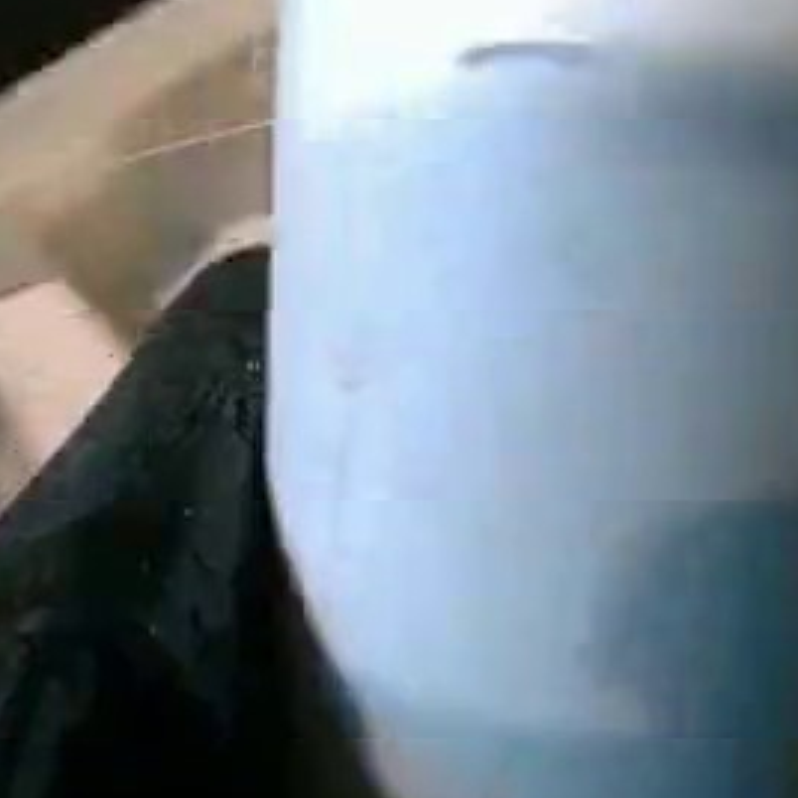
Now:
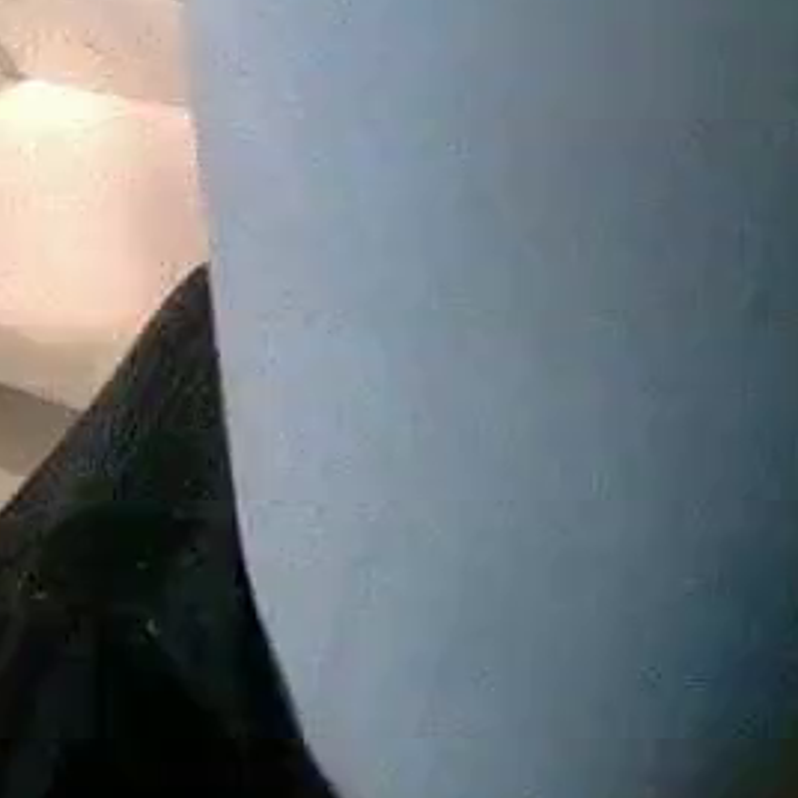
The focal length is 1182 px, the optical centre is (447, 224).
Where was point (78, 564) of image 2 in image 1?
on the gripper
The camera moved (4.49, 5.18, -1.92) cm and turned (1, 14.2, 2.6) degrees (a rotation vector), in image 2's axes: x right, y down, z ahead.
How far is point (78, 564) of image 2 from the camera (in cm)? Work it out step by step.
Match in image 1: it moves with the camera, so can't triangulate
Estimated depth ≈ 6.5 cm
